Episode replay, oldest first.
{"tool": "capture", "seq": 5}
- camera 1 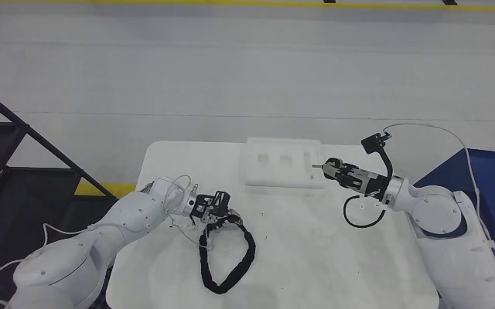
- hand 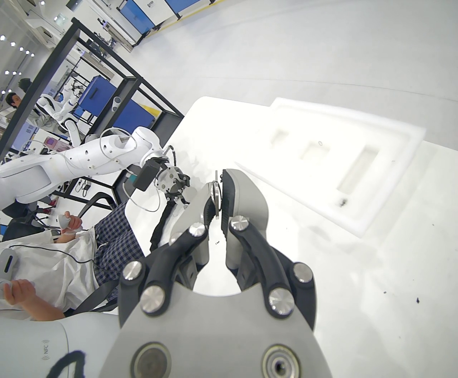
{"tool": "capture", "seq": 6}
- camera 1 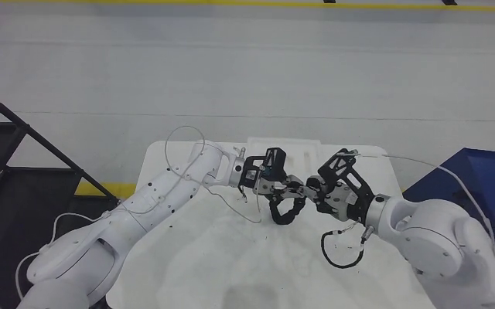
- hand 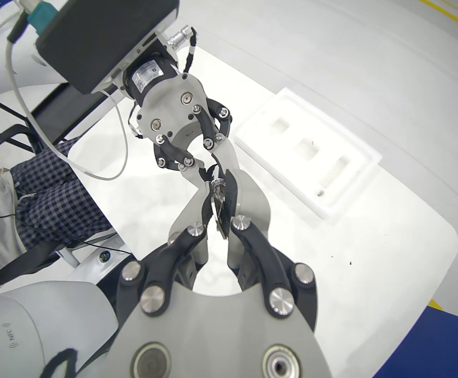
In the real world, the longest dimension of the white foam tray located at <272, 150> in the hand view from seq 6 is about 31.3 cm.
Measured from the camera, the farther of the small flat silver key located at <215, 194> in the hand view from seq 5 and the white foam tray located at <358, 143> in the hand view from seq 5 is the white foam tray.
